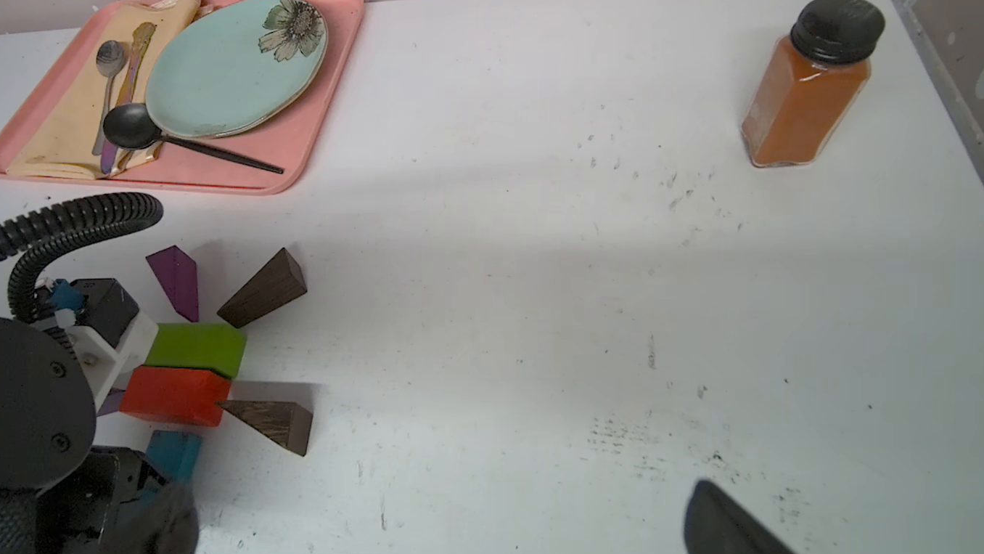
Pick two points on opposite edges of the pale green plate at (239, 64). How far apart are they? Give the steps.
Physical span ≈ 19.6 cm
Opposite edges: (150, 114), (324, 20)
Apparent span = √((324 - 150)² + (114 - 20)²) = 198 px
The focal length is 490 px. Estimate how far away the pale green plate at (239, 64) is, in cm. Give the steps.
Distance from the camera = focal length · physical span / apparent span = 490 · 19.6 / 198 = 48.5 cm
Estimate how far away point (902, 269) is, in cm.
31.0
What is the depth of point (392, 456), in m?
0.310
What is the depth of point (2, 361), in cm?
15.9
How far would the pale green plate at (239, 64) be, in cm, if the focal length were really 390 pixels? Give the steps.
Distance from the camera = focal length · physical span / apparent span = 390 · 19.6 / 198 = 38.6 cm
